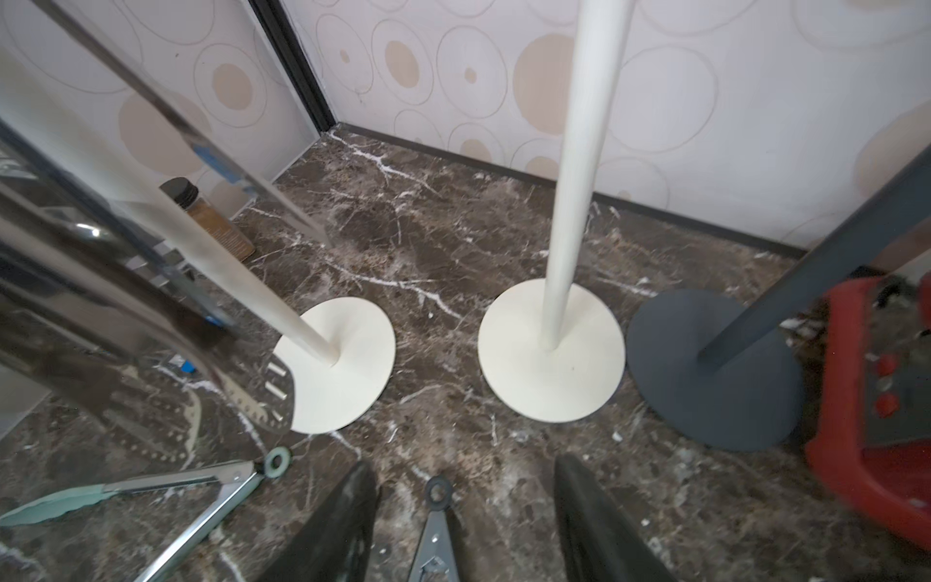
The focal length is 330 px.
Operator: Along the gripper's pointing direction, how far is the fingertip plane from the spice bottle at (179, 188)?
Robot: ~0.304 meters.
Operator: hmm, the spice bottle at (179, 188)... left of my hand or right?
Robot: Left.
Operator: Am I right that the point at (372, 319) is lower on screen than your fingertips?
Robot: No.
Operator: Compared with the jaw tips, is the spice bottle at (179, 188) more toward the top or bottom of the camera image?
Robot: Top.
